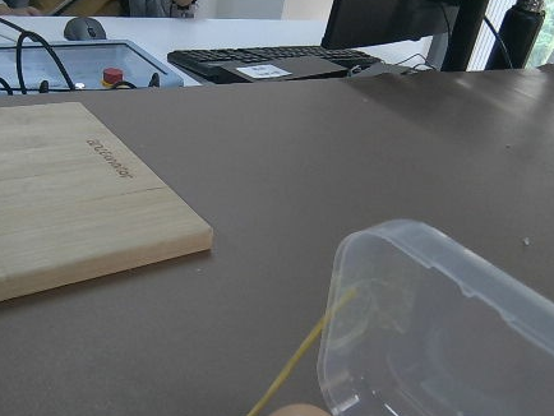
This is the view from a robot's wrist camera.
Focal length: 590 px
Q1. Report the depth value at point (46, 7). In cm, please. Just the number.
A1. 148.1

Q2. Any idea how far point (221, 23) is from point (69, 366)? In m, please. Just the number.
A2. 1.231

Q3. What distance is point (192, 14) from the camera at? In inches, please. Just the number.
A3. 58.2

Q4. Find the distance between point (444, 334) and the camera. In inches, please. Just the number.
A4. 9.3

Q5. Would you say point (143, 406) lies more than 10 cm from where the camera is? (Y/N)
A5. Y

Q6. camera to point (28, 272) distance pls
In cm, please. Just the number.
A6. 32.8

